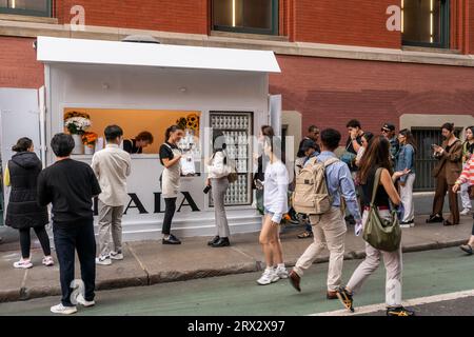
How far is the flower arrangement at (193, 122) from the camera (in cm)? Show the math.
Edge pixels: (195, 113), (195, 130)
Actual span ≈ 32.1 cm
Span in pixels = 130 − 113 = 17 px
Focal length ≈ 520 px
Depth = focal length × actual span ÷ span in pixels = 520 × 32.1 ÷ 17 = 981.9 cm
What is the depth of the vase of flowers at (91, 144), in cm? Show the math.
Edge pixels: (90, 131), (90, 154)
Actual span ≈ 39.7 cm
Span in pixels = 154 − 131 = 23 px
Depth = focal length × actual span ÷ span in pixels = 520 × 39.7 ÷ 23 = 897.6 cm
